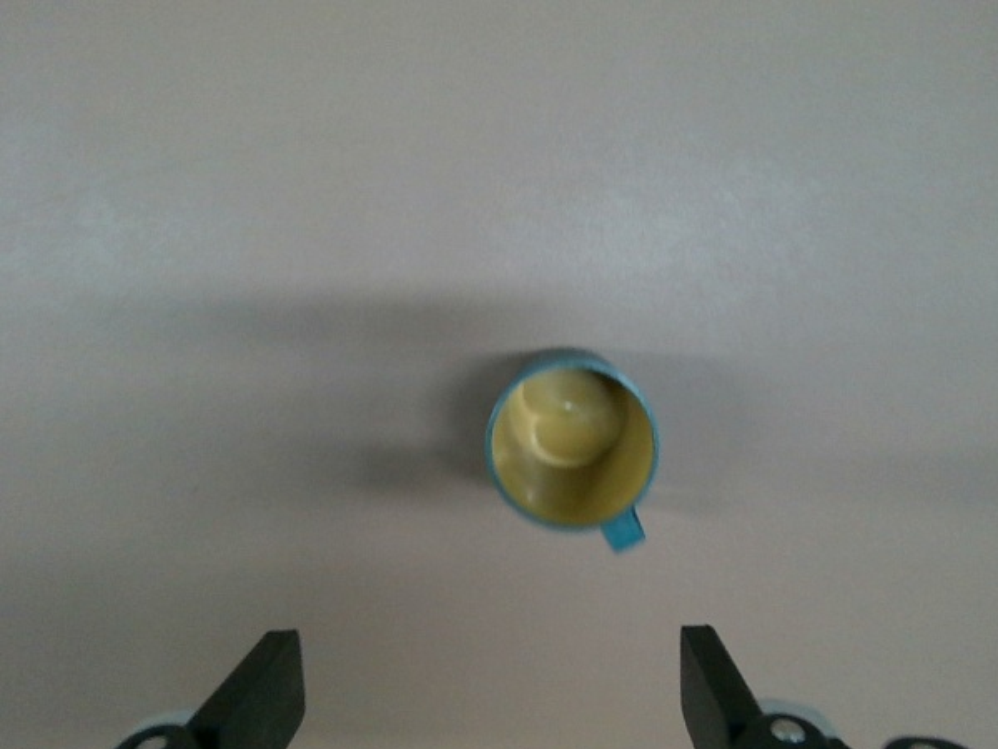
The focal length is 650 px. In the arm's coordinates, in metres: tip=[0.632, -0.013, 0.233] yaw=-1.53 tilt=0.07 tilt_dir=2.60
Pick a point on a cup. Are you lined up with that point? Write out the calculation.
Cup: pixel (571, 436)
Going straight down, the gripper lands at: (529, 433)
Error right in the picture: about 0.026 m
Error up in the picture: about -0.003 m
Picture right, in the arm's axes = (cos(yaw), sin(yaw)) = (cos(-1.53), sin(-1.53)) = (0.041, -0.999)
Picture up, in the arm's axes = (-sin(yaw), cos(yaw)) = (0.999, 0.041)
Move = error right * picture right + error up * picture up = 0.026 * (0.041, -0.999) + (-0.003) * (0.999, 0.041) = (-0.002, -0.026) m
Target = tip + move = (0.632, -0.013) + (-0.002, -0.026) = (0.630, -0.039) m
Length of the move = sqrt((-0.002)^2 + (-0.026)^2) = 0.026 m
Lined up (within 0.02 m)? 0.026 >= 0.02, so no
